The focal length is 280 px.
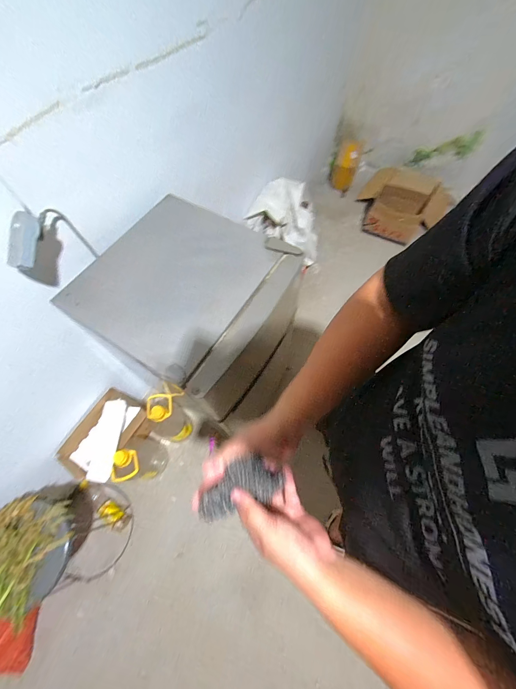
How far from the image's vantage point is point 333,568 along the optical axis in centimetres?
33.1

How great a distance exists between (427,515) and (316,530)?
149 millimetres

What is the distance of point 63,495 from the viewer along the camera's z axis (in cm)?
119.2

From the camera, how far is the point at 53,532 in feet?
2.929

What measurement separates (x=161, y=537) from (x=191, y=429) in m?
0.479

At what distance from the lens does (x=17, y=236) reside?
0.580 m

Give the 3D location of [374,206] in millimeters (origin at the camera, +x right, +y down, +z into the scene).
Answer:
(753, -893, 1814)

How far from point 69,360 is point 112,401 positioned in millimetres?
349

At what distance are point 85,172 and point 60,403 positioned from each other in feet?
3.564

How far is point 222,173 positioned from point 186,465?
1.383m

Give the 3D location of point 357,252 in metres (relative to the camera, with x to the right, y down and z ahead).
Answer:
(0.646, -0.598, 1.820)

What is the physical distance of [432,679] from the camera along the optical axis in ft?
0.881

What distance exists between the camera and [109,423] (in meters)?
1.130

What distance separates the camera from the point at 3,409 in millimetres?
1280

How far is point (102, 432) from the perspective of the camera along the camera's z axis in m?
1.138

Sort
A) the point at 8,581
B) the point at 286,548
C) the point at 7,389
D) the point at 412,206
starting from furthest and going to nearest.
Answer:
the point at 412,206 > the point at 7,389 > the point at 8,581 > the point at 286,548

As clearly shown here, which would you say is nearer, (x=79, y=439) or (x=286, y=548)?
(x=286, y=548)

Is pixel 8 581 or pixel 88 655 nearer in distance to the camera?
pixel 8 581

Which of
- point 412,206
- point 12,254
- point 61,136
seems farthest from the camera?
point 412,206

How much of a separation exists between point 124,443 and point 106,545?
1.854 ft

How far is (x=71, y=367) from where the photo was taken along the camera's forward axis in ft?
4.440

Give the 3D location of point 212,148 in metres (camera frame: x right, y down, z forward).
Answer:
(-0.200, -0.862, 1.239)
